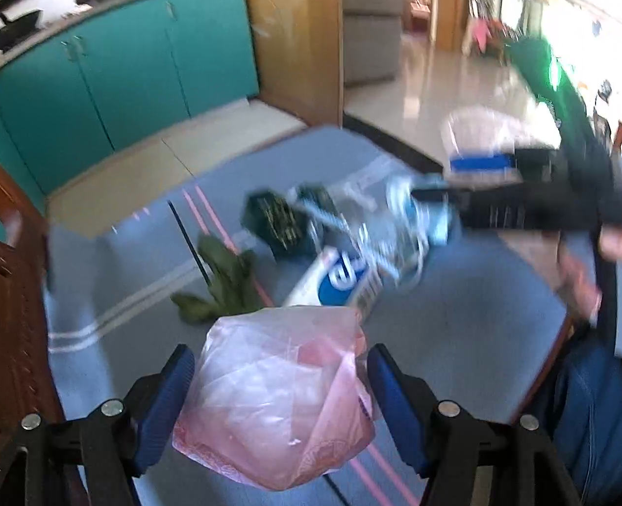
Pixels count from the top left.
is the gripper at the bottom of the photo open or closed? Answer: it's open, with its jaws spread apart.
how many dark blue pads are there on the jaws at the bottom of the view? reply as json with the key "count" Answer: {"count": 2}
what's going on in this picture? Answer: a pinkish plastic bag sits between the jaws of a gripper, above a grey-blue surface with striped lines. behind it are some green leaves, a blue and white package and a few crumpled items, and another dark gripper-like tool reaches in from the right near someone's hand. there are teal cabinets and a shiny tiled floor in the background.
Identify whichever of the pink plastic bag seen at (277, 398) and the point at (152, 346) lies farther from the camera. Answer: The point at (152, 346).
